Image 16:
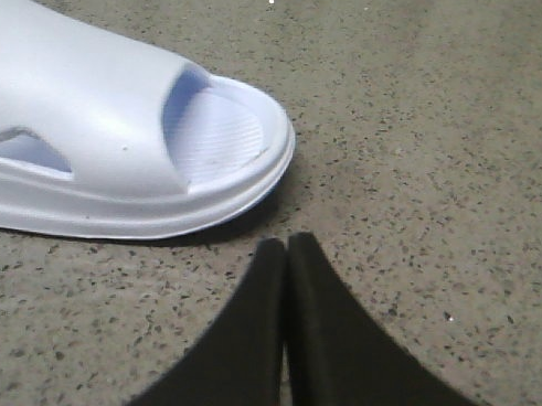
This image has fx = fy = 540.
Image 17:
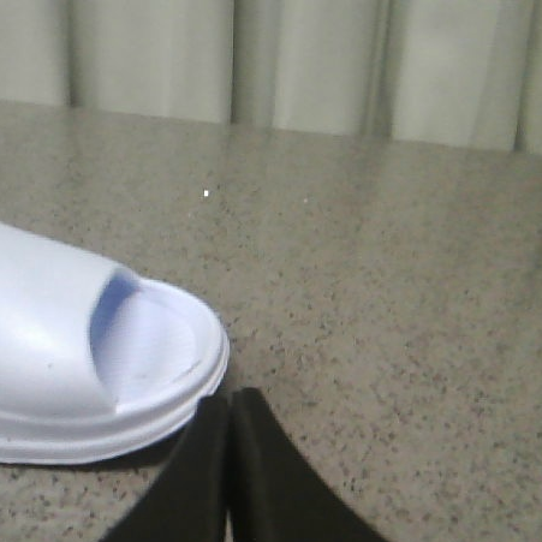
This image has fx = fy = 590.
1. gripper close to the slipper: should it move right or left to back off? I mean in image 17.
Right.
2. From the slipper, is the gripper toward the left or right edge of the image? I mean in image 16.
Right.
